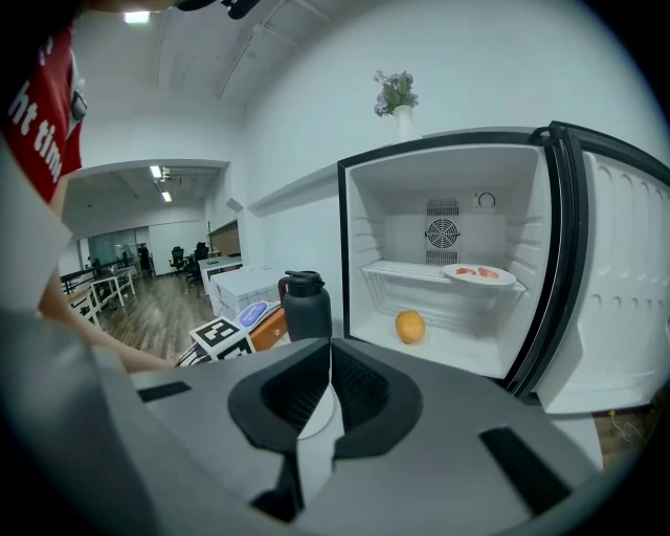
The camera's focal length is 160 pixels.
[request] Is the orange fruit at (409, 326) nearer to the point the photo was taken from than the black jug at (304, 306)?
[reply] Yes.
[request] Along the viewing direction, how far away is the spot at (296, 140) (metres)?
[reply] ~1.041 metres.
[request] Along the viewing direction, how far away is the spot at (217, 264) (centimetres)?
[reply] ~220.6 centimetres.
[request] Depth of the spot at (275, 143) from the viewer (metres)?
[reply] ~1.231 metres.
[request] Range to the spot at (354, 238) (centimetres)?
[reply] ~36.3 centimetres.
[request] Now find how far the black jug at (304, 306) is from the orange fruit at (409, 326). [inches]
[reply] ~10.3 inches.
